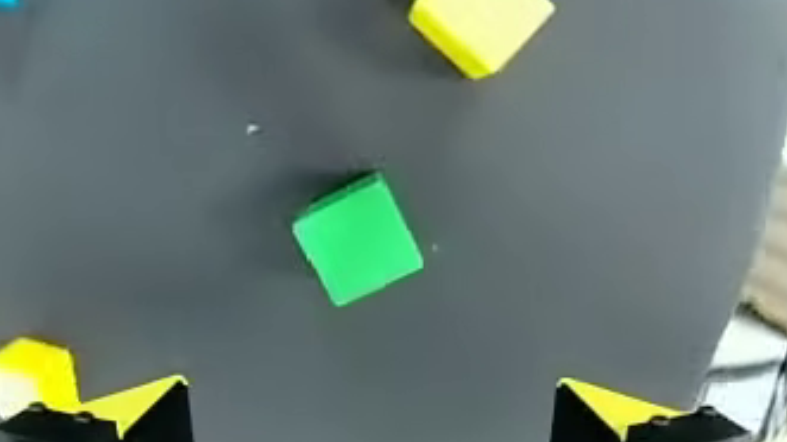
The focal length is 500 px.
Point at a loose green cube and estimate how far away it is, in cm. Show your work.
Position in the image: (360, 236)
Edges: (310, 264), (403, 217)
Size in the image = √((403 - 310)² + (264 - 217)²) = 104 px
Real size ≈ 3.1 cm
Depth = focal length × real size / size in the image = 500 × 3.1 / 104 = 14.9 cm
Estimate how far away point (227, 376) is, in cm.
18.7
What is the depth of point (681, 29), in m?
0.16
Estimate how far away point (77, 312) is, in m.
0.18
